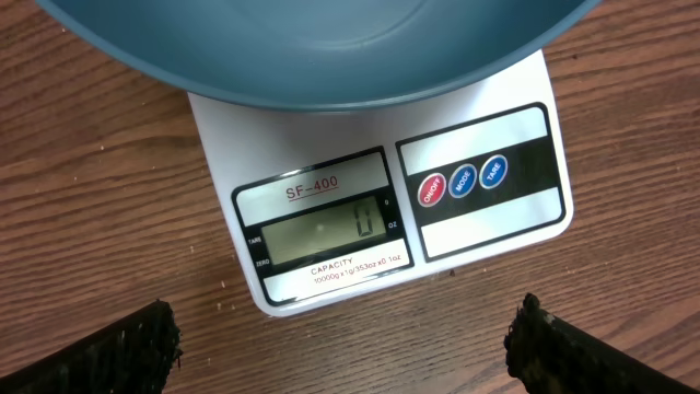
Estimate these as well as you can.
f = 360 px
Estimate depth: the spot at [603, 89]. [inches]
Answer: Its depth is about 6.9 inches.
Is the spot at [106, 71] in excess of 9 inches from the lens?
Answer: Nope.
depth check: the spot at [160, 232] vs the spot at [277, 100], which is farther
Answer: It would be the spot at [160, 232].
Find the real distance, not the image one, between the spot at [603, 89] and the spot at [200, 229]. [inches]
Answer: roughly 8.3 inches
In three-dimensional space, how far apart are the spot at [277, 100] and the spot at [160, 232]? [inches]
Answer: My estimate is 5.1 inches.
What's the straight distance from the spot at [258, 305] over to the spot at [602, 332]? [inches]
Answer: approx 6.7 inches
